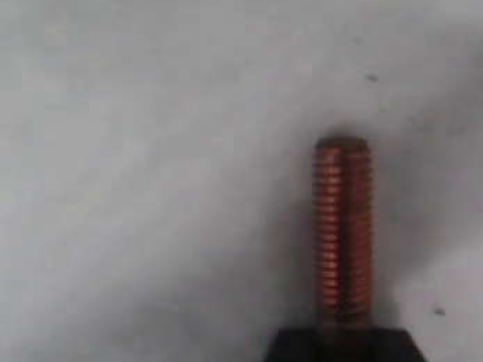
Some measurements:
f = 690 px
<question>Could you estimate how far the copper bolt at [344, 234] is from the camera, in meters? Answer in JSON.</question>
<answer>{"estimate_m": 0.111}</answer>
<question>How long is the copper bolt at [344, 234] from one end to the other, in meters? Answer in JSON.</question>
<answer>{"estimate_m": 0.031}</answer>
